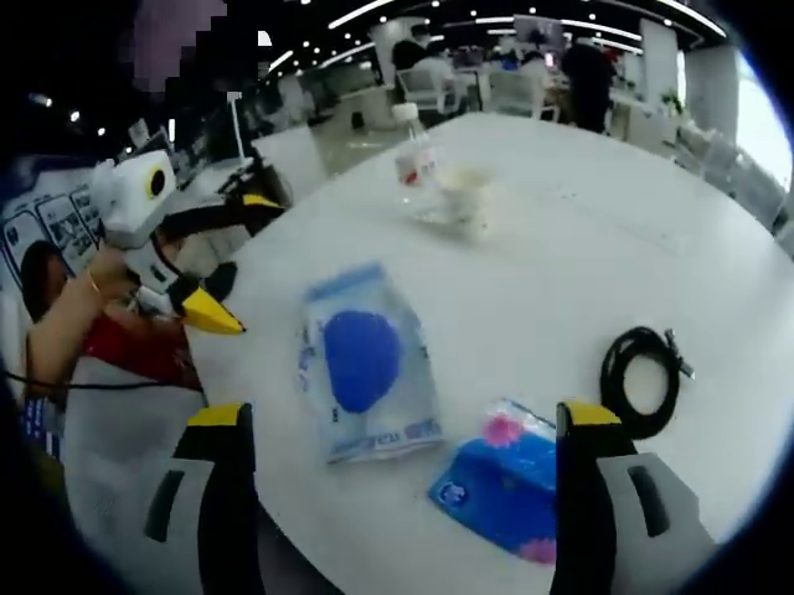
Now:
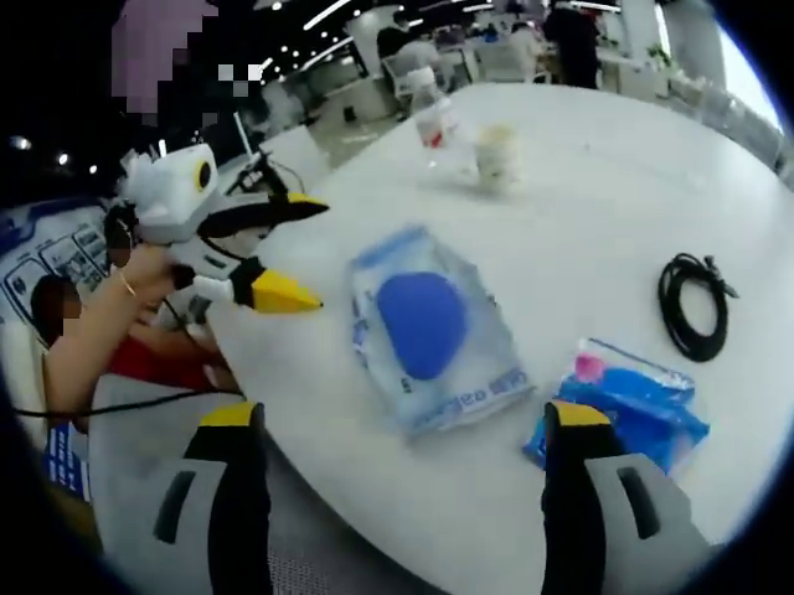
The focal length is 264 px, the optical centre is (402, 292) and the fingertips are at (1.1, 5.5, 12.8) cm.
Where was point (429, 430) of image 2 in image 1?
[343, 459]
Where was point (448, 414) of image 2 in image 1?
[362, 449]
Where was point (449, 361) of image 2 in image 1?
[375, 400]
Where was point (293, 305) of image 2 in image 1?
[221, 327]
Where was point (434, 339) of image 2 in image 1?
[366, 377]
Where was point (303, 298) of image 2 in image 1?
[228, 322]
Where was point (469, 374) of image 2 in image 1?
[390, 416]
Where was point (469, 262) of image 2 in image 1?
[413, 310]
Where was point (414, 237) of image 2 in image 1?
[370, 276]
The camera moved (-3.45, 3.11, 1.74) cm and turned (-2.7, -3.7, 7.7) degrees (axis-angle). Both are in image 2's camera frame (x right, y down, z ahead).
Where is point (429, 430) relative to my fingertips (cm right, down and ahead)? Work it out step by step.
Same point in image 1: (343, 459)
Lens distortion: too large to triangulate
Depth by eye ≈ 15.8 cm
Right of the camera ≈ 1.8 cm
Down from the camera ≈ 9.3 cm
From the fingertips = (right, down, depth) - fingertips = (1.8, 9.3, 15.8) - (1.1, 5.5, 12.8) = (0.7, 3.8, 3.0) cm
Between the fingers? no
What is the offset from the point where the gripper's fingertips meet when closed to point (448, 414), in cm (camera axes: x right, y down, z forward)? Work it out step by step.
Same point in image 1: (362, 449)
Lens distortion: too large to triangulate
Depth by eye ≈ 16.2 cm
Right of the camera ≈ 3.1 cm
Down from the camera ≈ 8.2 cm
From the fingertips = (right, down, depth) - fingertips = (3.1, 8.2, 16.2) - (1.1, 5.5, 12.8) = (2.0, 2.7, 3.4) cm
Between the fingers? no
